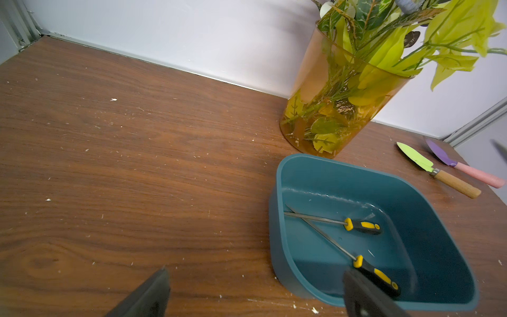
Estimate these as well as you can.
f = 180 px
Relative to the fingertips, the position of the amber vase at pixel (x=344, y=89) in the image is higher.
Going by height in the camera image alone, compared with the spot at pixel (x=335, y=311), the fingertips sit higher.
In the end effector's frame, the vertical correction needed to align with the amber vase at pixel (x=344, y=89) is 0.071 m up.
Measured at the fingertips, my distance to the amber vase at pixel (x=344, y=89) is 0.281 m.
